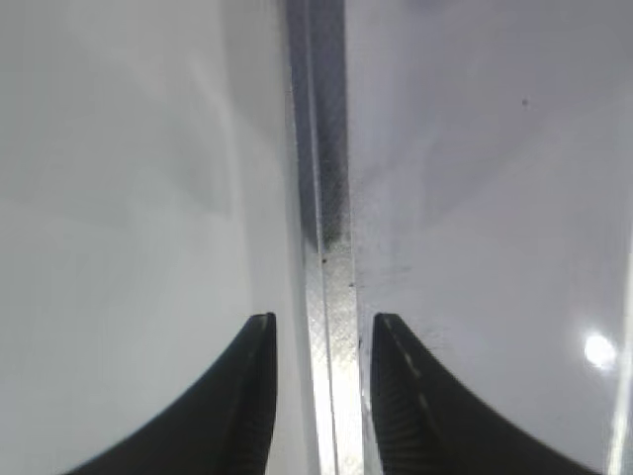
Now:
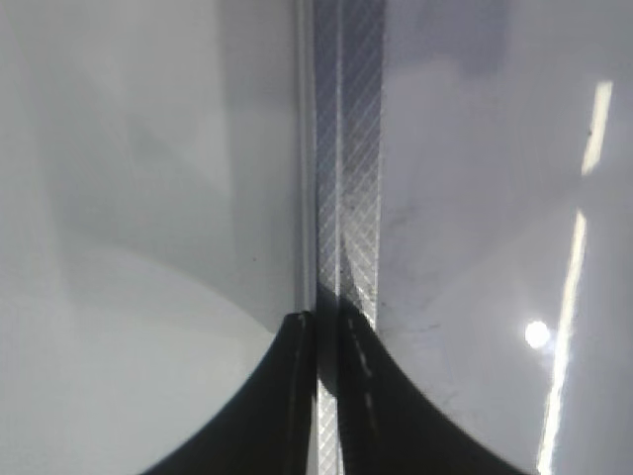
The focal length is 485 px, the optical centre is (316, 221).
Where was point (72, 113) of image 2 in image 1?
[121, 106]
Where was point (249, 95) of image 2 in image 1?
[247, 87]
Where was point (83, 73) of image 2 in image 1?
[127, 77]
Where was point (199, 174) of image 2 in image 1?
[213, 149]
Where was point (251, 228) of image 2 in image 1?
[255, 191]
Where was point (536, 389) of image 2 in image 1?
[510, 332]
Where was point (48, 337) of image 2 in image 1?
[107, 277]
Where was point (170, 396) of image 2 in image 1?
[199, 328]
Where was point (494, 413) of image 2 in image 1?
[473, 352]
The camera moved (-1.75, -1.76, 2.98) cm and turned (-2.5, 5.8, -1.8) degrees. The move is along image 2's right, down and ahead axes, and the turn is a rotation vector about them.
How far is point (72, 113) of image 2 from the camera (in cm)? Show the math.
Match in image 1: (121, 106)
Lens distortion: small
With the camera's turn undone = (121, 106) rotated by (2.5, -5.8, 1.8) degrees = (63, 70)
Disparity in y = 70 - 113 = -43 px
Pixels from centre = 70 - 221 = -151 px
Depth = (focal length × move down - pixels from centre × move ahead) / disparity = (485 × (-1.76) - (-151) × 2.98) / (-43) = (-853.6 - (-449.98)) / (-43) = -403.62 / (-43) = 9.4 cm
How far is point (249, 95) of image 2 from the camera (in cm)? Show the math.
Match in image 1: (247, 87)
Lens distortion: small
With the camera's turn undone = (247, 87) rotated by (2.5, -5.8, 1.8) degrees = (199, 58)
Disparity in x = 199 - 249 = -50 px
Pixels from centre = 199 - 316 = -117 px
Depth = (focal length × move right - pixels from centre × move ahead) / disparity = (485 × (-1.75) - (-117) × 2.98) / (-50) = (-848.75 - (-348.66)) / (-50) = -500.09 / (-50) = 10.0 cm
